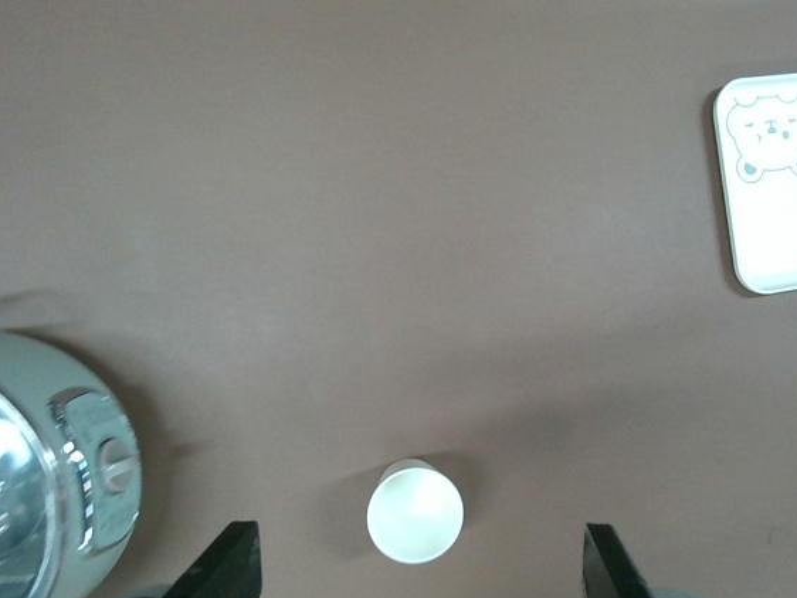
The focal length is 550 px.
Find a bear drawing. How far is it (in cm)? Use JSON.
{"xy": [769, 128], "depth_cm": 57.1}
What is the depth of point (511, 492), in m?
0.536
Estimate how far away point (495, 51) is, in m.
0.528
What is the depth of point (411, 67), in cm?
51.6
